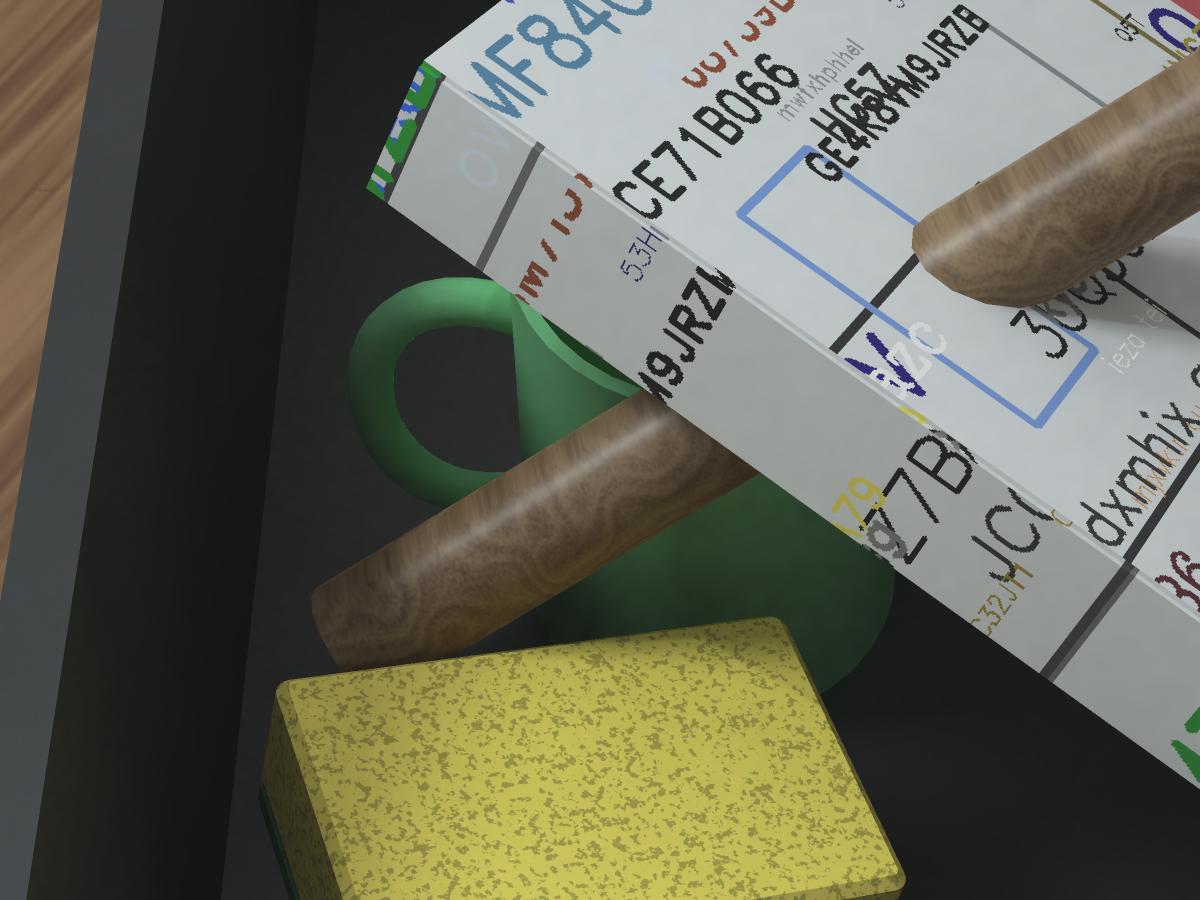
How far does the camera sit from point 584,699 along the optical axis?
0.566 metres

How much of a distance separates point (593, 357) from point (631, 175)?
0.490 feet

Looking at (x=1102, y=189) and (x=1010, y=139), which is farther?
(x=1010, y=139)

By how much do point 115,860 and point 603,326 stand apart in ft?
0.415

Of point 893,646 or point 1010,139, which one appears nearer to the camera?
point 1010,139

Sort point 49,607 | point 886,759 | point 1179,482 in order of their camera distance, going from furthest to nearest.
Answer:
point 886,759 > point 1179,482 > point 49,607

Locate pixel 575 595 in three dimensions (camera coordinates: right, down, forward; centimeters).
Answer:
(-0.5, 3.1, 64.7)

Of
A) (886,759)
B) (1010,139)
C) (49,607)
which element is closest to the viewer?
(49,607)

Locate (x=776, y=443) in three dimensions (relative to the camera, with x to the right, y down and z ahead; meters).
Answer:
(0.031, -0.001, 0.529)

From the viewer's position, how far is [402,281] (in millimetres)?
741

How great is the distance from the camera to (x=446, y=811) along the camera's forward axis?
0.541 meters

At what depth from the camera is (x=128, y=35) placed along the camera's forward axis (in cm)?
56.0

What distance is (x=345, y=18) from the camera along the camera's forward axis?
2.612 feet

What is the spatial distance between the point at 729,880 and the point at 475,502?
0.280 ft

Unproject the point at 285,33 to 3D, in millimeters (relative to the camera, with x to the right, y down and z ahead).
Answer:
(-77, -102, 734)

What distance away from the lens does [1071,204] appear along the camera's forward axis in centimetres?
53.2

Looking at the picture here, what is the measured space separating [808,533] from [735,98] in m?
0.103

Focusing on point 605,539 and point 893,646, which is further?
point 893,646

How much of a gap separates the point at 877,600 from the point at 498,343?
0.408ft

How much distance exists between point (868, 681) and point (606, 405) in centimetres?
12.1

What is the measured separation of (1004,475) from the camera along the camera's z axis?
0.509 meters

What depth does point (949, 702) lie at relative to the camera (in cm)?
66.5

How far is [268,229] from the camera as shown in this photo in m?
0.707
